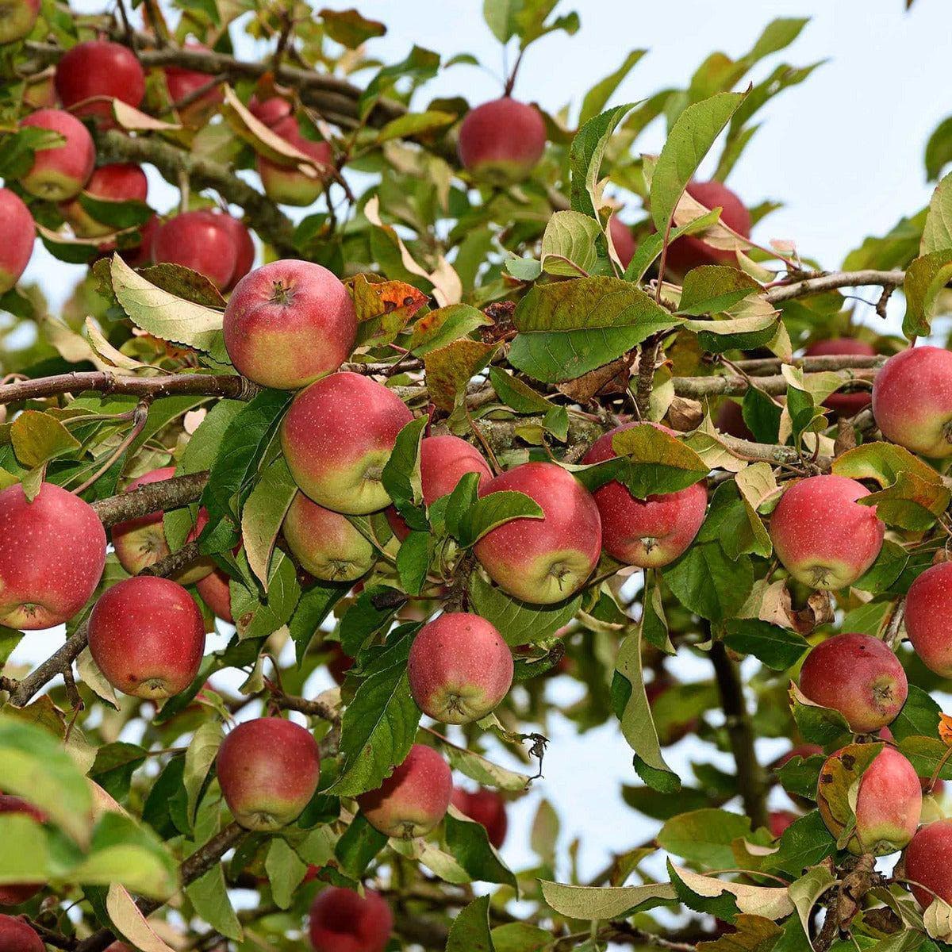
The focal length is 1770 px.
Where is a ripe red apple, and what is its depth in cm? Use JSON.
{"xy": [644, 516], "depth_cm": 91.5}
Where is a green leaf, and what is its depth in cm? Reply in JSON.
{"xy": [581, 327], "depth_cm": 89.7}
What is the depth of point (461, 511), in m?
0.87
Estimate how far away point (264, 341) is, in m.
0.89
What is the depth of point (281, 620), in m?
1.02
